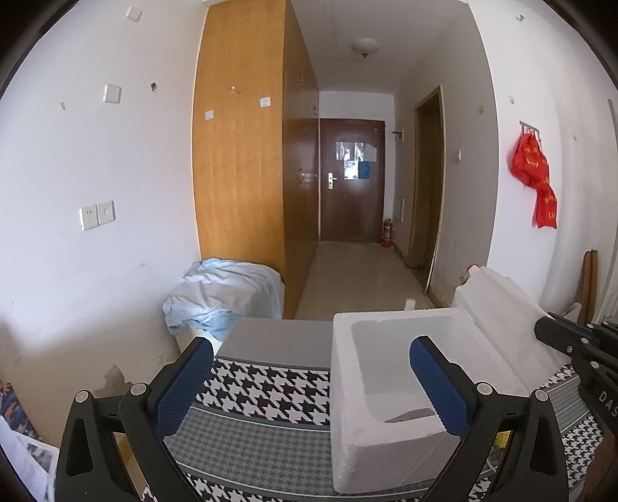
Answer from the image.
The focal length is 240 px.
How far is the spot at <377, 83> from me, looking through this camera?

8.5ft

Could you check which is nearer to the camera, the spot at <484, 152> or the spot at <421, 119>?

the spot at <484, 152>

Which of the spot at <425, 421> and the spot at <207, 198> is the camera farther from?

the spot at <207, 198>

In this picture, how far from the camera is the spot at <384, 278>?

8.4ft

